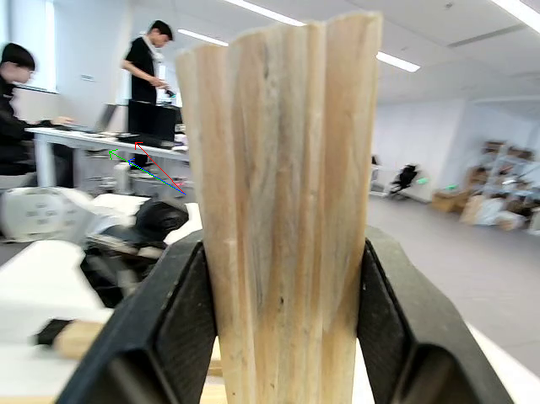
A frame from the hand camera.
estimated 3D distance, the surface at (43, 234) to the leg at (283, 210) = 32.1 centimeters
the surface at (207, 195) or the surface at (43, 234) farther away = The surface at (43, 234)
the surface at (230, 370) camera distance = 8.8 centimeters
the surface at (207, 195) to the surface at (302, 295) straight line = 3.9 centimeters
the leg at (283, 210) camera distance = 6.9 centimeters
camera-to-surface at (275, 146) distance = 6.7 centimeters
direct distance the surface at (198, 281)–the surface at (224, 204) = 2.2 centimeters
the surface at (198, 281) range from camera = 7.1 centimeters
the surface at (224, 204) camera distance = 7.1 centimeters
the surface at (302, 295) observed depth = 7.3 centimeters
